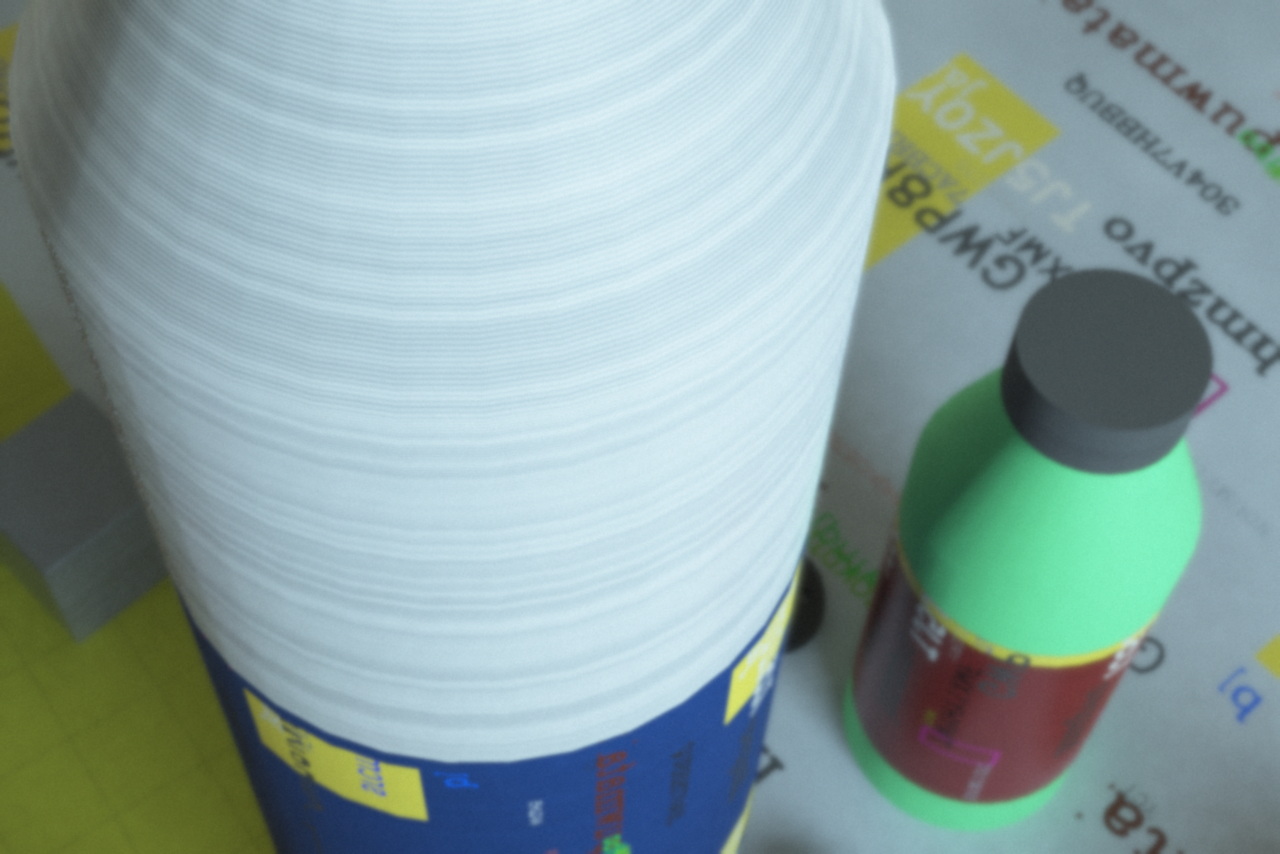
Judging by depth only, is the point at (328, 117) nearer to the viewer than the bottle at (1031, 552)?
Yes

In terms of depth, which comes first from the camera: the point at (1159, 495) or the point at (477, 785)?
The point at (477, 785) is nearer.

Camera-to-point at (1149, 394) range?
It's about 28.5 cm away.

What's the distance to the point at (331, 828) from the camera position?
Estimated at 26.8 cm.

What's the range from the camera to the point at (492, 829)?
Around 25.3 cm.

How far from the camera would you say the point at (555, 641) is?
Approximately 20.8 cm.

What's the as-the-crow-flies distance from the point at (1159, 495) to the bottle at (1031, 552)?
~2.2 cm

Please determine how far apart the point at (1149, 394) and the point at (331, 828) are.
Just about 13.5 cm.

